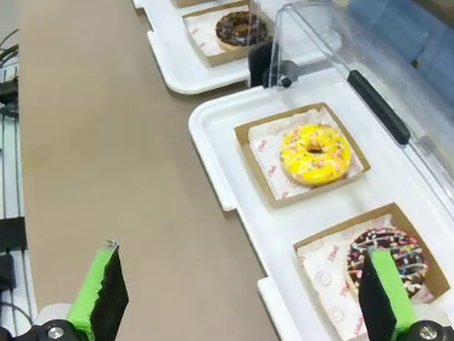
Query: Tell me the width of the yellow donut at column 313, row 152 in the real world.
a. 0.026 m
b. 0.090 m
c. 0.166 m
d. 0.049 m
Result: b
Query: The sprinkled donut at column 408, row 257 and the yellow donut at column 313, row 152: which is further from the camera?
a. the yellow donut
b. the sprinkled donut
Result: a
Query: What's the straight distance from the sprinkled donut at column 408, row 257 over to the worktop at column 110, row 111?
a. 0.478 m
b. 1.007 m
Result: a
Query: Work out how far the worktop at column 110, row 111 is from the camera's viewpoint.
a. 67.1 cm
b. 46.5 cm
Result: a
